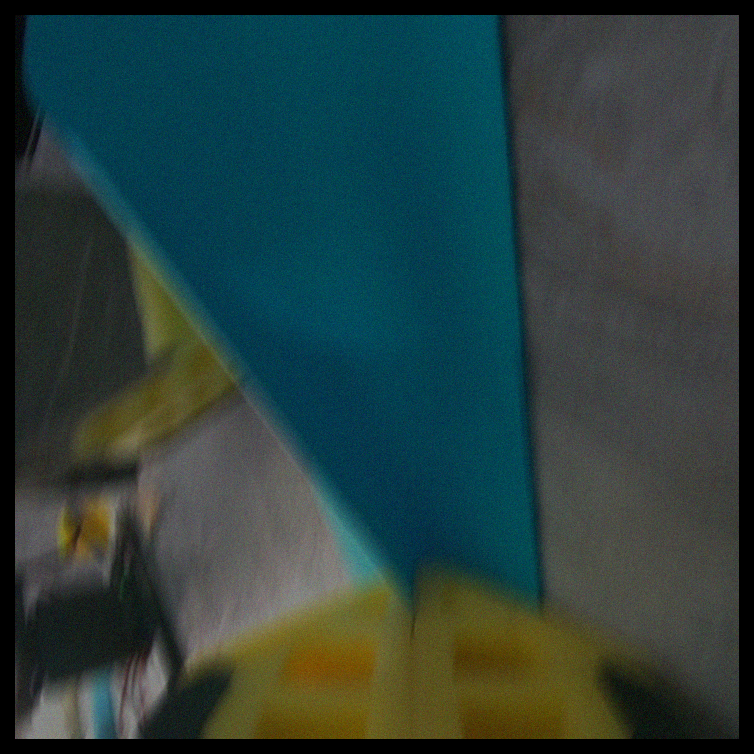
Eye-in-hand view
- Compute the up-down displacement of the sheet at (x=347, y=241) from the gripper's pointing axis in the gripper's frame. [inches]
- up by 2.2 inches
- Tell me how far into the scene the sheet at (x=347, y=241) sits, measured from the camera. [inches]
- 3.1 inches
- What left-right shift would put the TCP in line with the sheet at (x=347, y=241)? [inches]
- left by 0.4 inches
